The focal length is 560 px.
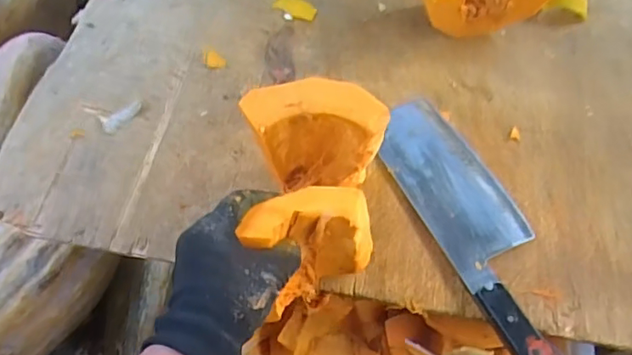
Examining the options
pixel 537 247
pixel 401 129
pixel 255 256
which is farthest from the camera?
pixel 401 129

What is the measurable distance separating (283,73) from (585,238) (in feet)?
1.05

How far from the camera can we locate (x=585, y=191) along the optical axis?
0.50 metres

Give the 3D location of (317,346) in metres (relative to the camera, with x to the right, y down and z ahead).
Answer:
(0.001, 0.158, 0.526)

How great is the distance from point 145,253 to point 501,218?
0.31 metres

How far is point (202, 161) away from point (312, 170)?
0.363 ft

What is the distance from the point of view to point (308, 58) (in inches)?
22.95

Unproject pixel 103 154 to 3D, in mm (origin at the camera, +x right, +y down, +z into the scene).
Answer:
(-202, -21, 536)

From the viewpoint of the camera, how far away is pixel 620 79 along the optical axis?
0.56 metres

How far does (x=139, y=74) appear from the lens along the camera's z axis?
0.57 metres

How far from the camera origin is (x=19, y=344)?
0.58 meters

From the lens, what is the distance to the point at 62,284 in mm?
596

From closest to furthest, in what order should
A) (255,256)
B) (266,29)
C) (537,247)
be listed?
(255,256) < (537,247) < (266,29)

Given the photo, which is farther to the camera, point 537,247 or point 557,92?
point 557,92

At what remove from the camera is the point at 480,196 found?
49.2 centimetres

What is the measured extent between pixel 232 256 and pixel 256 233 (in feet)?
0.08

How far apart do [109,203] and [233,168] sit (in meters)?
0.12

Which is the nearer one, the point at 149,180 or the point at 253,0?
the point at 149,180

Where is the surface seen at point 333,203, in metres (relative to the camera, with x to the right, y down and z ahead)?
(0.013, 0.019, 0.407)

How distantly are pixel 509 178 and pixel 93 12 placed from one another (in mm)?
460

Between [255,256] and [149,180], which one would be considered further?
[149,180]

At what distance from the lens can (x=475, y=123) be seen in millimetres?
538

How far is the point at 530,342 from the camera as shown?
0.42 meters
